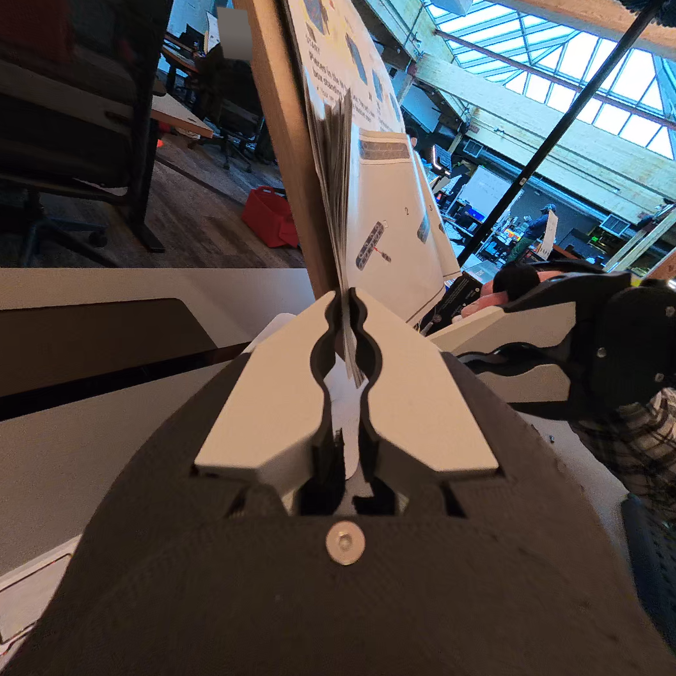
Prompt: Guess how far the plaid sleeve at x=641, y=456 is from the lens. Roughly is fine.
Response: About 12 inches

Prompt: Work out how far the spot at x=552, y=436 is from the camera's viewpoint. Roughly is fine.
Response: About 23 inches

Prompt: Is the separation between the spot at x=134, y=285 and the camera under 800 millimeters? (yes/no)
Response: Yes

